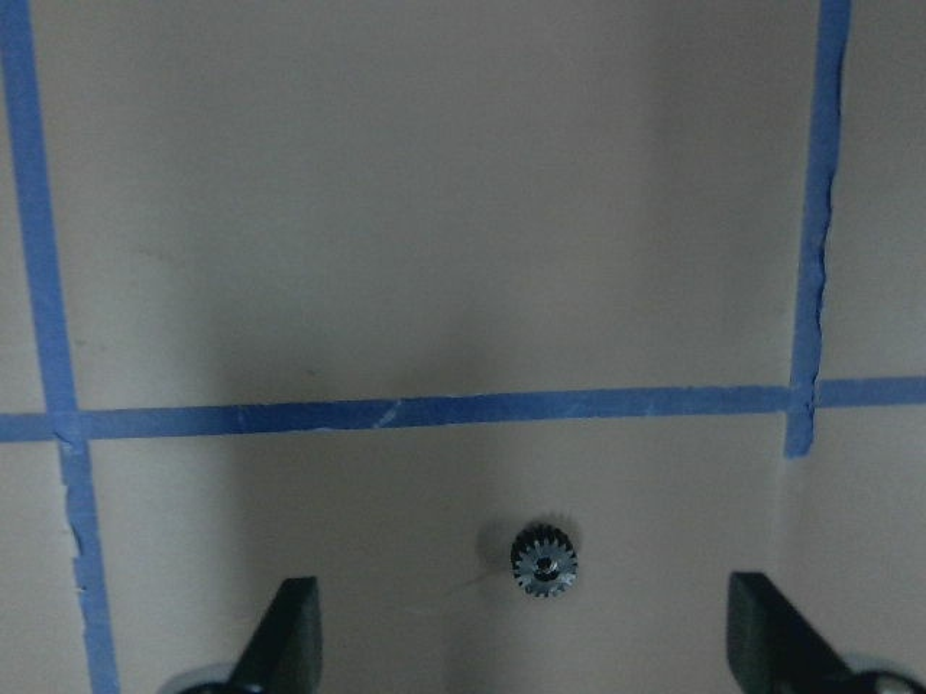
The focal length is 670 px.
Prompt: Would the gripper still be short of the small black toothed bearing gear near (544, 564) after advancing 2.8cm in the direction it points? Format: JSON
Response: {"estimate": true}

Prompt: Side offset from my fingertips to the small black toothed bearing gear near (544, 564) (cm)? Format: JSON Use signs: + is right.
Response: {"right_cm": 1.4}

